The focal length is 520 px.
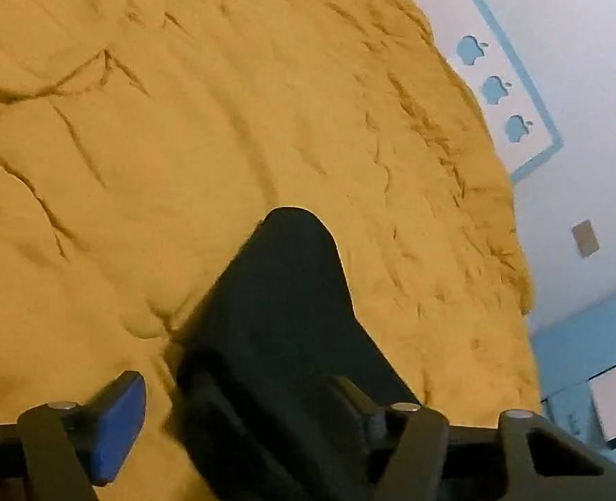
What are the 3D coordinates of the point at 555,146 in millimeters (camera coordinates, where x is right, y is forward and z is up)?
(919, 1749, 378)

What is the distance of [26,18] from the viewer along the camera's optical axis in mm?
202

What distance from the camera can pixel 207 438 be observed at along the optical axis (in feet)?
0.566

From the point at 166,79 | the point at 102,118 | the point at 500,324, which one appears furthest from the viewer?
the point at 500,324

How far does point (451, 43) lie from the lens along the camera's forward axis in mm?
1604

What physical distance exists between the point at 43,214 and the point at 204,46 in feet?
0.752

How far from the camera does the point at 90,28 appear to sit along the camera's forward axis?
24.2 centimetres

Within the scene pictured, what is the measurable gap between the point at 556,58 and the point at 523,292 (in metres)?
0.883

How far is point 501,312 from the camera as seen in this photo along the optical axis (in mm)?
984

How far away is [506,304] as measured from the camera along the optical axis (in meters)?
1.112

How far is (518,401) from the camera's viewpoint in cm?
77.2

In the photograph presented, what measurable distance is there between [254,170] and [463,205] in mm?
954

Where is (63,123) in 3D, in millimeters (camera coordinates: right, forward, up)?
(-101, 198, 54)

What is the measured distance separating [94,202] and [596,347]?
7.111ft

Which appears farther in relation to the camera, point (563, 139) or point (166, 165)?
point (563, 139)

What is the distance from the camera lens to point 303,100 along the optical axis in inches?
19.76

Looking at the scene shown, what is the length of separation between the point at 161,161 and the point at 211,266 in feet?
0.189

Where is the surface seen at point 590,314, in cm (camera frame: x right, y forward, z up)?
(125.9, 206.5, -26.6)

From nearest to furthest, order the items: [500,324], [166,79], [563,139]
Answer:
[166,79]
[500,324]
[563,139]

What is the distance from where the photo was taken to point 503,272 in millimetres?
1302

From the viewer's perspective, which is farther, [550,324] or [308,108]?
[550,324]

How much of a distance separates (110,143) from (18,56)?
0.058 metres
